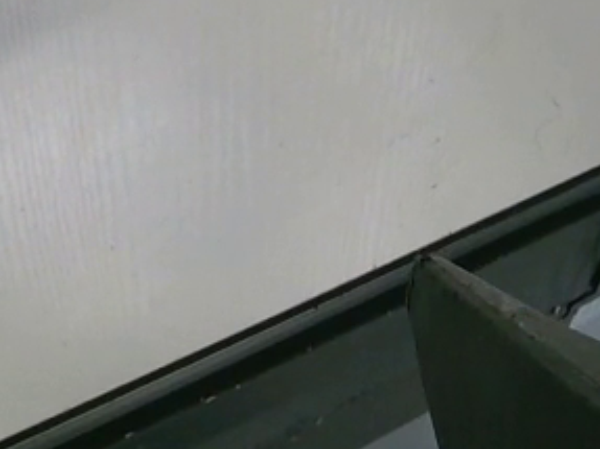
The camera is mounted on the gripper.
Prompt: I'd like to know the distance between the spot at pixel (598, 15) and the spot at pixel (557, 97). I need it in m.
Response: 0.040 metres.

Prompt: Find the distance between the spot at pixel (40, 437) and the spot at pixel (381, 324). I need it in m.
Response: 0.177 metres.

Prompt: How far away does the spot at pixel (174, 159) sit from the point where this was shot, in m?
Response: 0.262 metres.

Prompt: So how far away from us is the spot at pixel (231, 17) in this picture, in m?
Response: 0.238 metres.

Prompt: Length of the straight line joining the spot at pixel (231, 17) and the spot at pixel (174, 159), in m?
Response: 0.051 metres.

